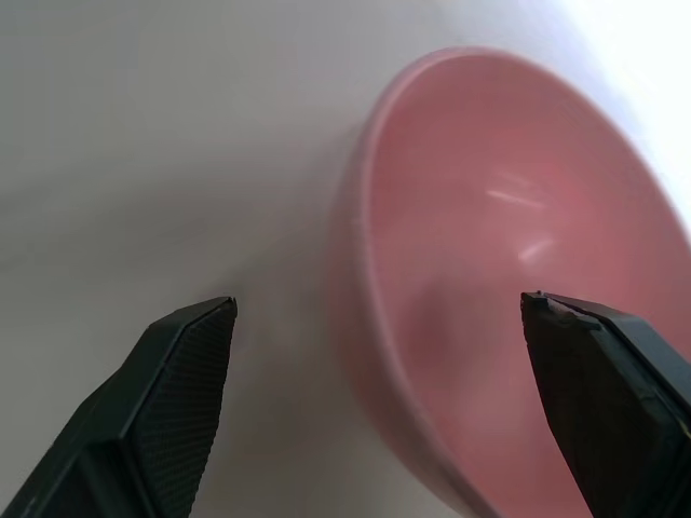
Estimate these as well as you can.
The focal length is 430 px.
Is the camera closer to point (638,162) than to point (538,301)?
1. No 2. Yes
1
Is the camera closer to point (511,200) than to point (462,489)?
1. Yes 2. No
2
Is the camera closer to point (593,360) than to point (565,299)?
1. No 2. Yes
2
Determine whether point (679,239) is positioned at a distance of less than 300mm from the camera.
1. No 2. Yes
2
Estimate the distance that separates point (593,360) and point (565,299).
1. 23mm 2. 41mm
1
distance from point (638,162) to point (679,239)?
1. 49mm 2. 33mm
2
